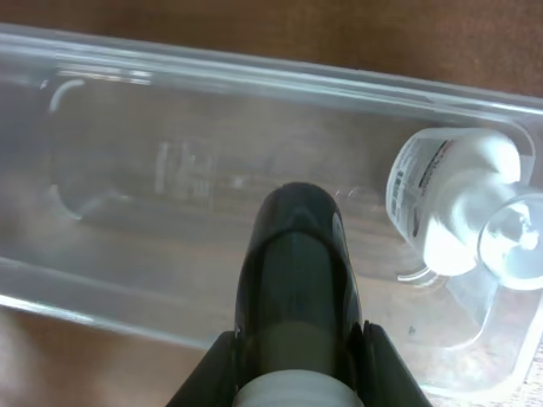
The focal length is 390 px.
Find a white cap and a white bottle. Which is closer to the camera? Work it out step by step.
White cap: pixel (291, 396), depth ~ 6.9 cm
White bottle: pixel (473, 218), depth ~ 13.2 cm
Depths: 6.9 < 13.2
Closer: white cap
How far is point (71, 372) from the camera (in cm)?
32.5
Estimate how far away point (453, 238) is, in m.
0.149
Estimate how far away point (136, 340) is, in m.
0.309
